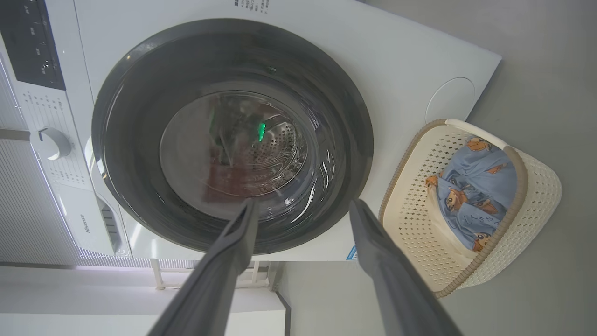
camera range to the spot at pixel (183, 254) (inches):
22.3
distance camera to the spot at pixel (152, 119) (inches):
13.9
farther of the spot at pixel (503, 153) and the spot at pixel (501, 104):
spot at pixel (501, 104)
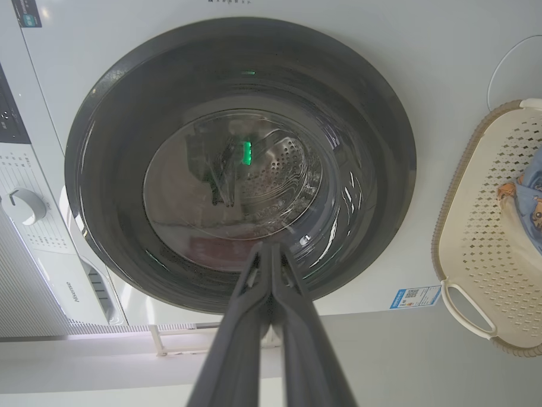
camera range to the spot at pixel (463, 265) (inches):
19.4
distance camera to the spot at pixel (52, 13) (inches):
12.3
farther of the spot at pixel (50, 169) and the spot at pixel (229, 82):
spot at pixel (50, 169)
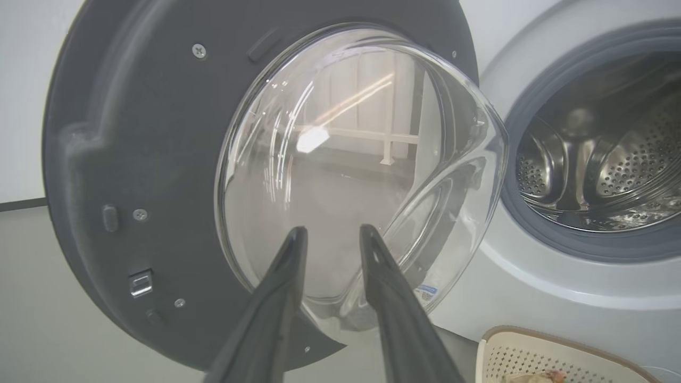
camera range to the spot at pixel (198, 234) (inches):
7.2
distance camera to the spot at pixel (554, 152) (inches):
25.9
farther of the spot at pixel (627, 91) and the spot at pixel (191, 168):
spot at pixel (627, 91)
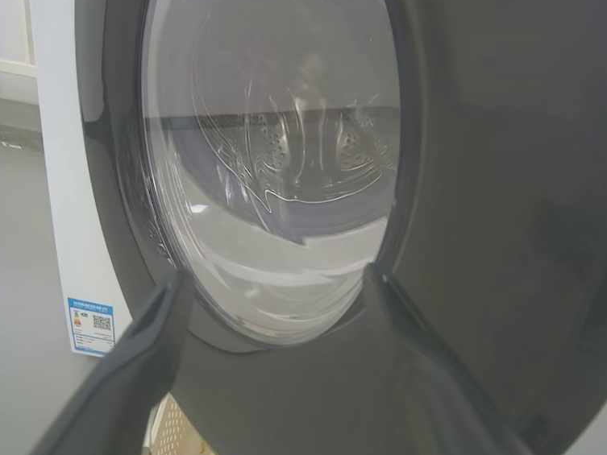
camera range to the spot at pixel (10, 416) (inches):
20.6
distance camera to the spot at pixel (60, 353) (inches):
24.9
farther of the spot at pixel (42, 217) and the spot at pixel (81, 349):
spot at pixel (42, 217)
